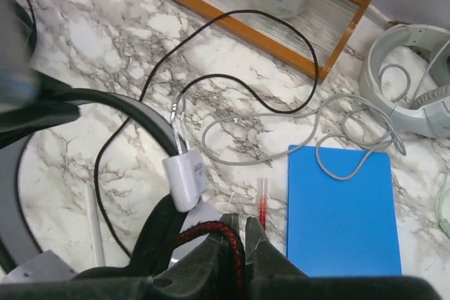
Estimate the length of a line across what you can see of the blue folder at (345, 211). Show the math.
Physical size ≈ 15.9 cm
Edge pixels: (288, 211), (394, 211)
Apparent size = 394 - 288 = 106 px
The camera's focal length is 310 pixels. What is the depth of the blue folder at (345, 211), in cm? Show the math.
Distance = focal length · physical size / apparent size = 310 · 15.9 / 106 = 46.5 cm
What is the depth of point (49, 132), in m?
0.449
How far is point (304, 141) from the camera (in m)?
0.477
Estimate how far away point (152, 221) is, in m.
0.217
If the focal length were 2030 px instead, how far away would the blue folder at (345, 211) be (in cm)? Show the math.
Distance = focal length · physical size / apparent size = 2030 · 15.9 / 106 = 304.5 cm
